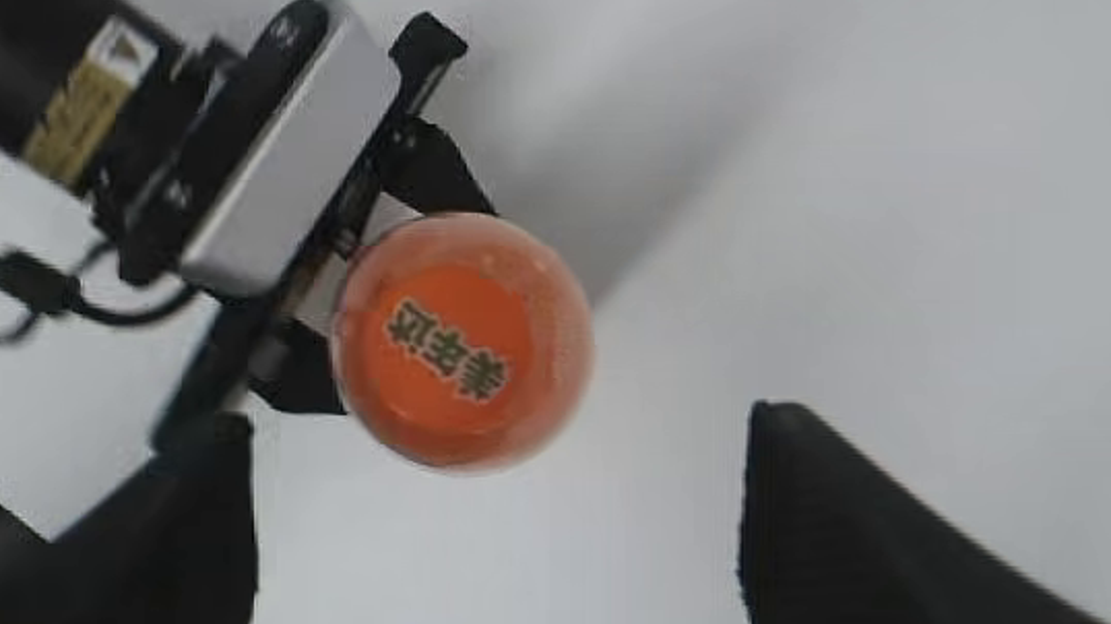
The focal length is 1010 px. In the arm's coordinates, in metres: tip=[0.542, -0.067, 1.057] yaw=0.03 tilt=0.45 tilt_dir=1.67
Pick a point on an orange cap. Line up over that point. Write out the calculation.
Orange cap: pixel (463, 344)
Where the gripper would land: (512, 427)
Offset right in the image ≈ -0.008 m
Offset up in the image ≈ 0.014 m
Image right, in the arm's axes = (cos(yaw), sin(yaw)) = (cos(0.03), sin(0.03)) = (1.000, 0.030)
Image up, in the arm's axes = (-sin(yaw), cos(yaw)) = (-0.030, 1.000)
Move = offset right × image right + offset up × image up = -0.008 × (1.000, 0.030) + 0.014 × (-0.030, 1.000) = (-0.008, 0.014) m
Goal = tip + move = (0.542, -0.067) + (-0.008, 0.014) = (0.534, -0.053) m
Length of the move = √((-0.008)² + 0.014²) = 0.016 m
Lined up before the move (within 0.02 m)? 0.016 < 0.02, so yes
